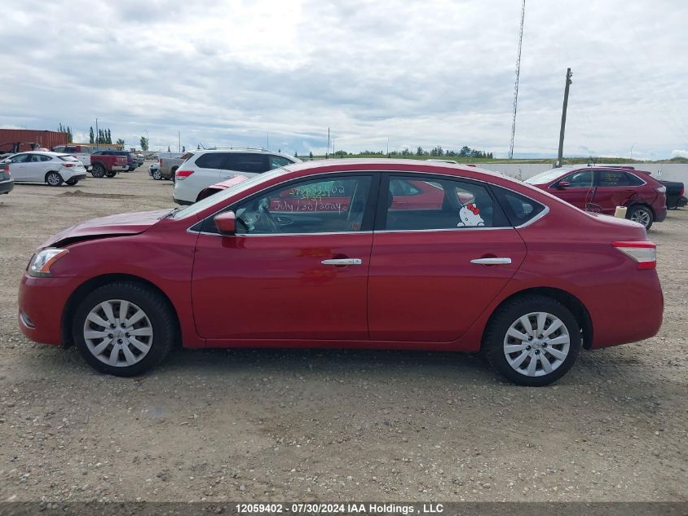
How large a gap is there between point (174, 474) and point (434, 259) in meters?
2.23

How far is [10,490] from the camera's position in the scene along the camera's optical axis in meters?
2.79

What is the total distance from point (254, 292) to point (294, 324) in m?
0.38

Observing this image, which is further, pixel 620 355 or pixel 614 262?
pixel 620 355

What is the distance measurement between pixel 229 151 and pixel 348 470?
11818 millimetres

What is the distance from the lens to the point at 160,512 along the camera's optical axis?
2.67 meters

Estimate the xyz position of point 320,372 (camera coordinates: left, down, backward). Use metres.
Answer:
(0.18, 0.89, -4.37)

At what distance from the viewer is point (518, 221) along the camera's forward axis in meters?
4.20

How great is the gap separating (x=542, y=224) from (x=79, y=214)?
13.1m

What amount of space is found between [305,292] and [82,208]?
45.8 ft

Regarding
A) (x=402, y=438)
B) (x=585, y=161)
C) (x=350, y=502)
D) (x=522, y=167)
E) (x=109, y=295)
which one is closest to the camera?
(x=350, y=502)

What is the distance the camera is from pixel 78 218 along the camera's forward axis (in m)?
13.5

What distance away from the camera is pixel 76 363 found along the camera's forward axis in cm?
436

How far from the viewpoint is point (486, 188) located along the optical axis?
14.0 feet

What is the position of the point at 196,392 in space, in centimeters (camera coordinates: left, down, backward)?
(104, 95, -396)

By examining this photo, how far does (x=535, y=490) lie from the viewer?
2.94 metres

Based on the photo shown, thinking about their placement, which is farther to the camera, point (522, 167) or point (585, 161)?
point (585, 161)

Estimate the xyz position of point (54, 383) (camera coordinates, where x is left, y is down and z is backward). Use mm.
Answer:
(2082, 902, -4006)

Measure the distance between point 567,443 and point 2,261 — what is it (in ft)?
26.0

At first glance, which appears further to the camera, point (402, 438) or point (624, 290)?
point (624, 290)

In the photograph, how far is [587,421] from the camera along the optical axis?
12.2 feet

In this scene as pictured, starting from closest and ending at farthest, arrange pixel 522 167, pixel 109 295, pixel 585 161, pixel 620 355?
pixel 109 295 < pixel 620 355 < pixel 522 167 < pixel 585 161

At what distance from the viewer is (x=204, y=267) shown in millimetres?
4050
